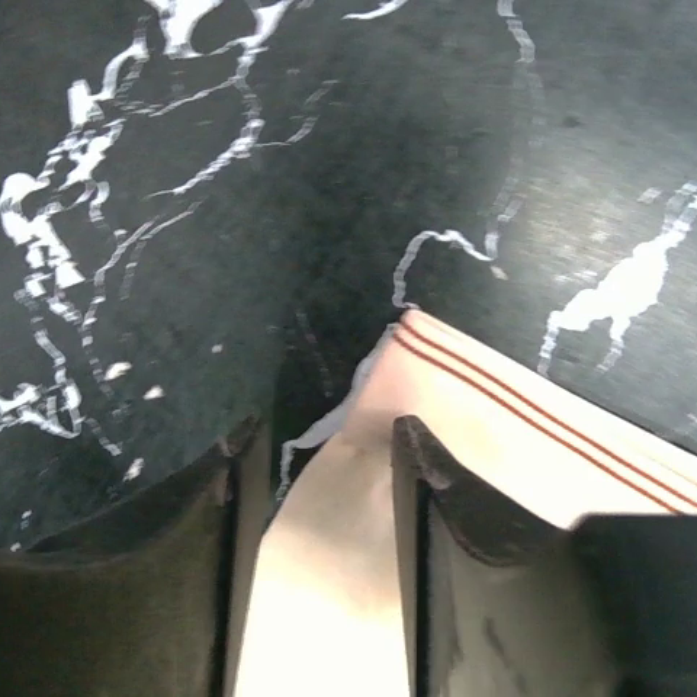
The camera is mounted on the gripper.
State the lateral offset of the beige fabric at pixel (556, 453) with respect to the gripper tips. 2.2 inches to the right
